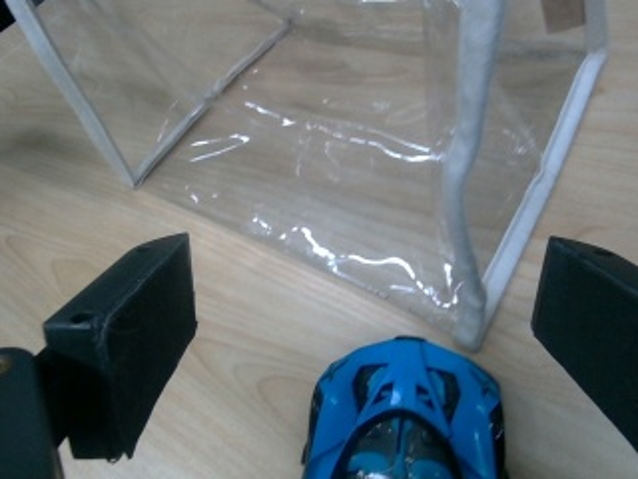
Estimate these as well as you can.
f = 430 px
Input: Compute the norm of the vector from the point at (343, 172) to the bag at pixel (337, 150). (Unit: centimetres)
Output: 2.1 centimetres
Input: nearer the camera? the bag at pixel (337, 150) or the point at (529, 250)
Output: the point at (529, 250)
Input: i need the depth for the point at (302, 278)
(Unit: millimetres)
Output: 221 millimetres
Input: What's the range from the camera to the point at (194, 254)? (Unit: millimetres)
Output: 250 millimetres
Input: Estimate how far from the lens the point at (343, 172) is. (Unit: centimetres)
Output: 25.7 centimetres
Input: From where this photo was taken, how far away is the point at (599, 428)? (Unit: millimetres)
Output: 152 millimetres
